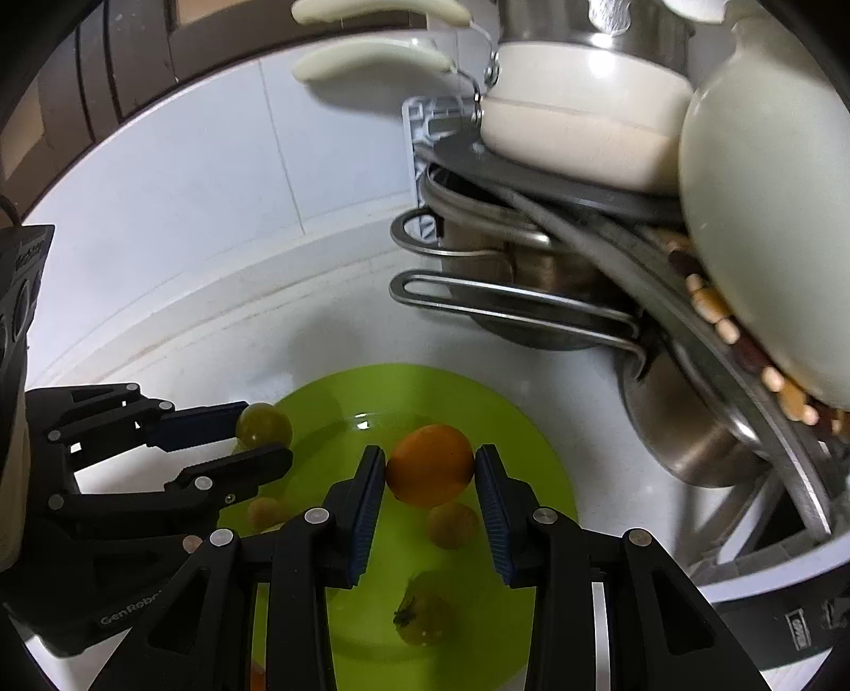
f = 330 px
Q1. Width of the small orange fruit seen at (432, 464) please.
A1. 3.5 cm

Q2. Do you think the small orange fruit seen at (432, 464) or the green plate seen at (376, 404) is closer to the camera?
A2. The small orange fruit

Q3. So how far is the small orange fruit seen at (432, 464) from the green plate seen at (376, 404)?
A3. 11.0 cm

